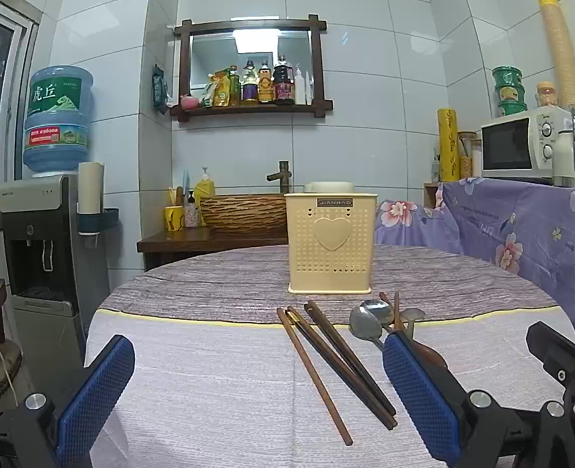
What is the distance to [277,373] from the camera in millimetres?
266

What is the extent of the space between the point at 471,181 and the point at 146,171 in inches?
51.70

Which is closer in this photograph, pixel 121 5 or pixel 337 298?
pixel 337 298

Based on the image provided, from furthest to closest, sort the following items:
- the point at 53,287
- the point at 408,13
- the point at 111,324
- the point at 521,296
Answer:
the point at 408,13
the point at 53,287
the point at 521,296
the point at 111,324

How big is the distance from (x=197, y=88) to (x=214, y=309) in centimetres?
134.6

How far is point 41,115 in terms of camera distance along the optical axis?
0.75 m

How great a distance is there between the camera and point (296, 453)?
0.546ft

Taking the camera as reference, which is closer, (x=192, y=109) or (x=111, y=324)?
(x=111, y=324)

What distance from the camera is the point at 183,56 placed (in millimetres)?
1338

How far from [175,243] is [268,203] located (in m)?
0.35

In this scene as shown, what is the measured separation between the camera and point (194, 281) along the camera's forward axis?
545mm

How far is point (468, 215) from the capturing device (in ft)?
3.69

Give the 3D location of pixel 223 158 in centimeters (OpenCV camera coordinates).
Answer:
(-30.5, -37.0, 145.3)

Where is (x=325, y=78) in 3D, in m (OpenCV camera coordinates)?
(0.204, -0.787, 1.426)

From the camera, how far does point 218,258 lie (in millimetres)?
726

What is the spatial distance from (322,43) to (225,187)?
0.92 meters

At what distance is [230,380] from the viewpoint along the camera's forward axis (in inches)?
9.87

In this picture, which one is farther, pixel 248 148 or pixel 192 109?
pixel 248 148

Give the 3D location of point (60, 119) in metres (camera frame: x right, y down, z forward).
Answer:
(-0.752, -0.400, 0.787)

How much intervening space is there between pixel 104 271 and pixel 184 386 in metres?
1.02

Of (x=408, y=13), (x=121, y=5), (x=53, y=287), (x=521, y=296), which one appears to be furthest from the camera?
(x=408, y=13)

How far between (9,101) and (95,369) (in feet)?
4.46

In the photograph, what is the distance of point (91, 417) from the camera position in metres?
0.06
